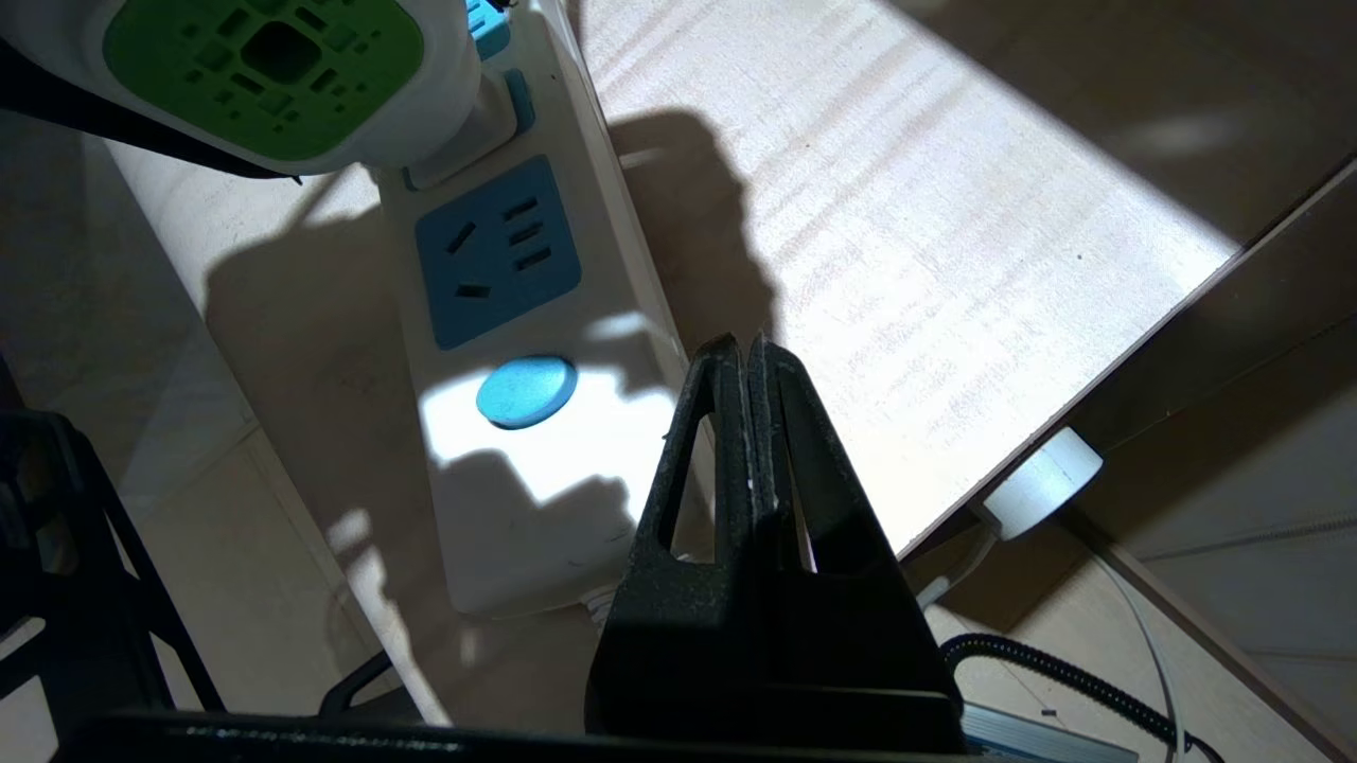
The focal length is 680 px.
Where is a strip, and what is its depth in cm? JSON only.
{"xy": [509, 477], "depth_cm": 13.2}
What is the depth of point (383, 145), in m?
0.135
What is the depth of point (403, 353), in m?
0.179
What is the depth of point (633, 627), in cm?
7.3
